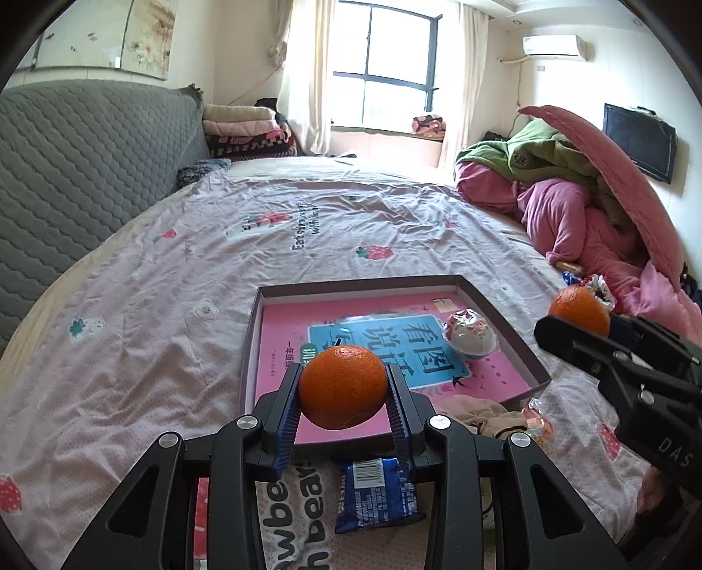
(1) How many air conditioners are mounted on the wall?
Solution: One
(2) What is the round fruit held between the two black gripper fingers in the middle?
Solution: Orange
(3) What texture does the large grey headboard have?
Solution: It has a quilted texture.
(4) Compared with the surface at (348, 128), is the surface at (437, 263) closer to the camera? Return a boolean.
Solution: true
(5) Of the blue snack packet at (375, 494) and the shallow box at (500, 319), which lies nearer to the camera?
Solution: The blue snack packet is nearer.
